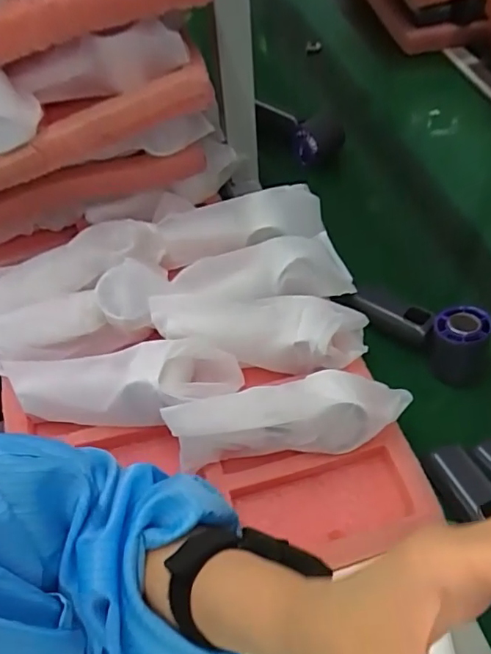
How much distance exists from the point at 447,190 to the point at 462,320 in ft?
1.804

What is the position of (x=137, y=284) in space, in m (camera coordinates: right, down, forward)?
(-0.100, -0.032, 0.512)

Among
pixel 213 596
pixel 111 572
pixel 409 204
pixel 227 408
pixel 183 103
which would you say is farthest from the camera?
pixel 409 204

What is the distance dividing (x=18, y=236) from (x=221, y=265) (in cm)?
26.8

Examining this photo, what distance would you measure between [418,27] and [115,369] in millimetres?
838

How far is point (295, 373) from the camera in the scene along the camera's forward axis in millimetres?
490

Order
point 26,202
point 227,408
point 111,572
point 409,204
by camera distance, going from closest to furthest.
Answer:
point 111,572 < point 227,408 < point 26,202 < point 409,204

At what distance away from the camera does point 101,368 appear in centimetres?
46.1

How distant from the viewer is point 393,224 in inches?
41.68

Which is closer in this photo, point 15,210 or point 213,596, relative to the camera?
point 213,596

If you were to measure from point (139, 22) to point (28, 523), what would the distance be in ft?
1.397

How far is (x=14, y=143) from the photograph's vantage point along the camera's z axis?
0.510 metres

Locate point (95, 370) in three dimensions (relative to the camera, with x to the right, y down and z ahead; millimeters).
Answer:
(-131, 44, 463)

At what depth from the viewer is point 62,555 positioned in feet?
0.940

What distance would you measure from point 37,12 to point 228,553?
16.93 inches

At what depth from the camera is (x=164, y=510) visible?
0.961ft

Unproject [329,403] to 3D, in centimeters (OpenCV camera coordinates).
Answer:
(6.8, 6.5, 40.4)

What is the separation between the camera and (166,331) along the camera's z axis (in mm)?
490

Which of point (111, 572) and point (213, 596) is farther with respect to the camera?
point (111, 572)

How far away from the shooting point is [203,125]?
1.928 ft

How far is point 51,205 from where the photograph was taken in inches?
24.58

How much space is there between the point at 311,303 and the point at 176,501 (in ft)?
0.831

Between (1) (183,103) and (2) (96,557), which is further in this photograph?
(1) (183,103)
